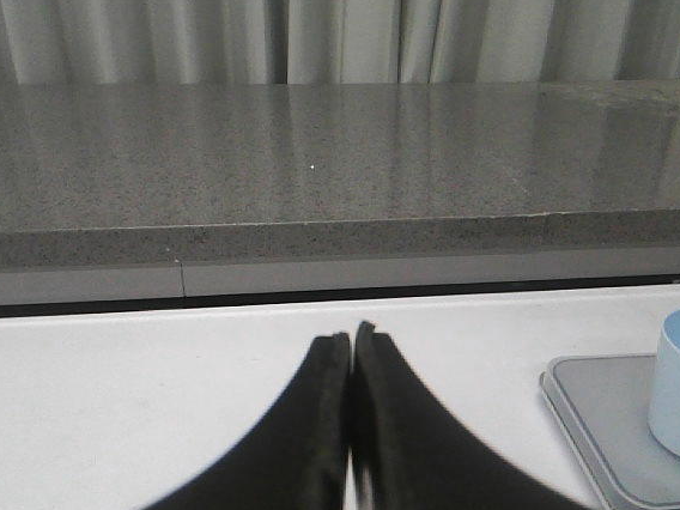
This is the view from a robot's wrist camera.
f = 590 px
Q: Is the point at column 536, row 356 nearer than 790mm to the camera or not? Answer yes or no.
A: Yes.
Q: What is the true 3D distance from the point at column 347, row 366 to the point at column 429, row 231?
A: 494mm.
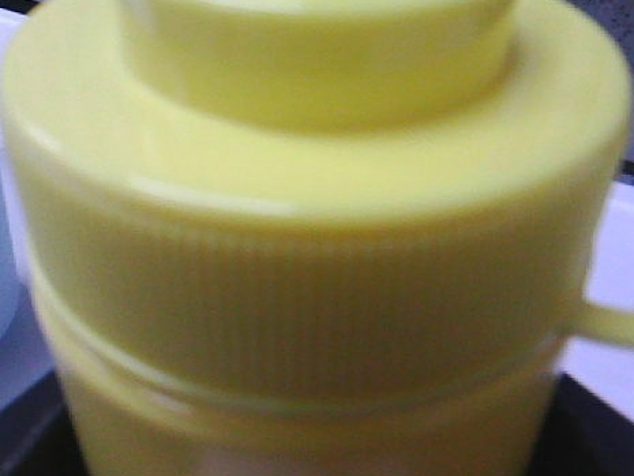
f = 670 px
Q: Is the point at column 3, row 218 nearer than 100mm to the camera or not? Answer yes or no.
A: No.
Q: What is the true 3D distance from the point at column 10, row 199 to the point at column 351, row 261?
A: 244mm.
